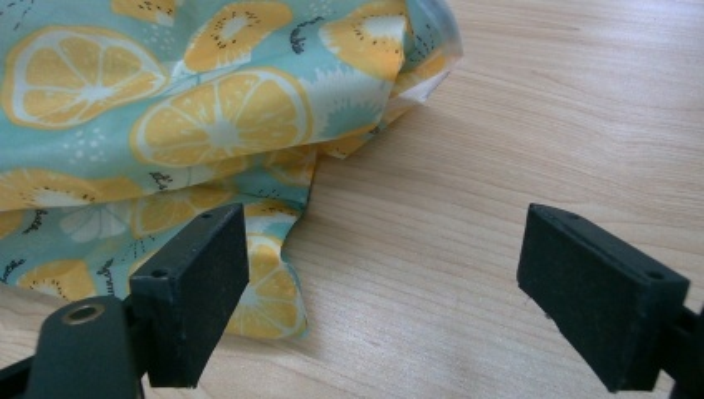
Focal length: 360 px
Give the pixel coordinates of the cloth. Answer: [200, 117]
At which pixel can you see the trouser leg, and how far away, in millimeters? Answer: No trouser leg in this image
